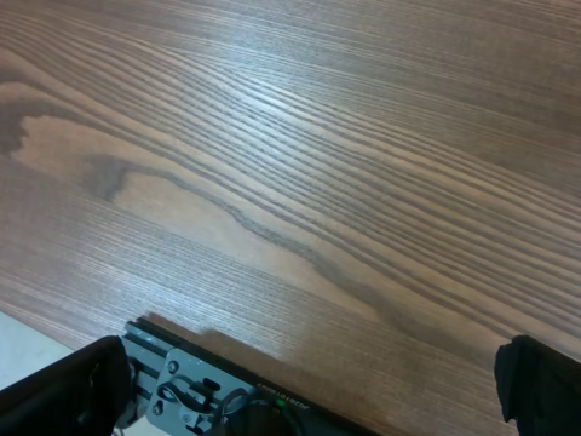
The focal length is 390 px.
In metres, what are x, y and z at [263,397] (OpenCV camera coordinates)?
(-0.021, 0.141, 0.309)

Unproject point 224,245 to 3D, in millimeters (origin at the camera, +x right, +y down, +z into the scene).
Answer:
(-57, 24, 348)

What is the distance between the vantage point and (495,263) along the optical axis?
0.290 metres

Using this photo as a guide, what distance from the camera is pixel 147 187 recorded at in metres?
0.370

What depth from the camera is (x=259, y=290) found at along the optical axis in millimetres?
338

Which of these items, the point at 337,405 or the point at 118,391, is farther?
the point at 337,405

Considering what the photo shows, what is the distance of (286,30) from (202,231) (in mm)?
190

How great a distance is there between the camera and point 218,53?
14.03 inches

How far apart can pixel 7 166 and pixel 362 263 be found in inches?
14.33

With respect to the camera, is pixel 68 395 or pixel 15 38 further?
pixel 15 38

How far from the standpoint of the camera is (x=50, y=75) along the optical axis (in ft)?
1.321

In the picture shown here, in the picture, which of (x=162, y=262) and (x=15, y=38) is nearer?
(x=162, y=262)

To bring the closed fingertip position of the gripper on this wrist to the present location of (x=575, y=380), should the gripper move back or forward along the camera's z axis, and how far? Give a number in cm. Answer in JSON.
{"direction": "back", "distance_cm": 2.8}

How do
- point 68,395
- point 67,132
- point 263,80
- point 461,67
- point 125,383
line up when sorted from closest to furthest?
point 68,395, point 125,383, point 461,67, point 263,80, point 67,132

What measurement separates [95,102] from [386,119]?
0.276 m

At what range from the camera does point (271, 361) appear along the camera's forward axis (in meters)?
0.333

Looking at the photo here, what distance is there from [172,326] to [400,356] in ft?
0.653

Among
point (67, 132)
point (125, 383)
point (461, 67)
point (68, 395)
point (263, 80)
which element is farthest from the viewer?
point (67, 132)

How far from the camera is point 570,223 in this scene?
27.7cm

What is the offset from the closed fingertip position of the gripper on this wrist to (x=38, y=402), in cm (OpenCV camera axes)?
(-4.9, -0.3, -2.5)

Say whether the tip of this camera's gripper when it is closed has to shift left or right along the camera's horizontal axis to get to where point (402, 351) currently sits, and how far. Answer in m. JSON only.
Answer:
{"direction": "right", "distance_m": 0.083}

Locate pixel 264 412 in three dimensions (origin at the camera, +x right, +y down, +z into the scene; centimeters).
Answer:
(-1.9, 14.7, 29.8)

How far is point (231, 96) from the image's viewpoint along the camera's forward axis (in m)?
0.351

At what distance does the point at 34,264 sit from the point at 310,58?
32.8 centimetres

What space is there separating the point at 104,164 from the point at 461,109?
12.67 inches

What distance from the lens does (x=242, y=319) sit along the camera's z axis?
13.44 inches

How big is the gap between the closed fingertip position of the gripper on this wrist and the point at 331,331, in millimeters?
236
